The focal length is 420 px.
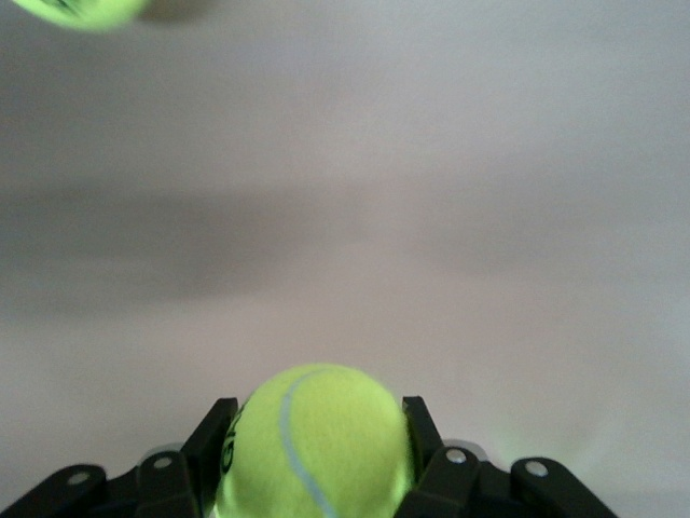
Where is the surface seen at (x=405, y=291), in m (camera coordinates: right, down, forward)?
(0.047, 0.025, 0.336)

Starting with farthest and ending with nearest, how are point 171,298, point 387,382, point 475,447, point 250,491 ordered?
point 475,447, point 387,382, point 171,298, point 250,491

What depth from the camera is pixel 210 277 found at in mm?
311

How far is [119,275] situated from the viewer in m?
0.304

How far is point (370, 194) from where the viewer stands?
0.282 meters

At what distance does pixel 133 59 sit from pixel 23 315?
0.733ft

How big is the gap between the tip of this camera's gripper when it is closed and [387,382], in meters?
0.252

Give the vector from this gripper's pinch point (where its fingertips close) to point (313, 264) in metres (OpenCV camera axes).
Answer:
(-0.015, -0.057, 0.149)

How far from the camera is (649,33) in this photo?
23.6 cm

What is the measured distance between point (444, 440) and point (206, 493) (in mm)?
409

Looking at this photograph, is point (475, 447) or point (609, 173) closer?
point (609, 173)

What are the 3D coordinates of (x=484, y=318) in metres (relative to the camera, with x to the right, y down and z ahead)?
(0.119, 0.051, 0.362)

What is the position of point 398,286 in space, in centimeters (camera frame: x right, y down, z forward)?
(4.0, 2.0, 33.2)

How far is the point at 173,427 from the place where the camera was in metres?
0.418

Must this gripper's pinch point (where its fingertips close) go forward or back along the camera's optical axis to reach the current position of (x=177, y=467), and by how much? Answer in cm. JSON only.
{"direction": "back", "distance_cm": 5.6}

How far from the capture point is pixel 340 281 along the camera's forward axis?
32.4cm

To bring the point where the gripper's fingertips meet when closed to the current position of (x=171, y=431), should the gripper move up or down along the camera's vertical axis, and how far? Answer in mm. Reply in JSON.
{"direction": "down", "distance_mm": 113}

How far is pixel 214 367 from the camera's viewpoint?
37.1 cm

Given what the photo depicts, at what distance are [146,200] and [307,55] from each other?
0.138m

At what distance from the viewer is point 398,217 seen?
0.294m

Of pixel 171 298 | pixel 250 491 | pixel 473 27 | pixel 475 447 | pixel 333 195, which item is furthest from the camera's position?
pixel 475 447

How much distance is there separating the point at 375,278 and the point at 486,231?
90 millimetres

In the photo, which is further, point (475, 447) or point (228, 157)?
point (475, 447)

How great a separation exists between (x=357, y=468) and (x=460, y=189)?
0.223m

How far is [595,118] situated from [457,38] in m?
0.107

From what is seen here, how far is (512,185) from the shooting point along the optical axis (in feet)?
0.939
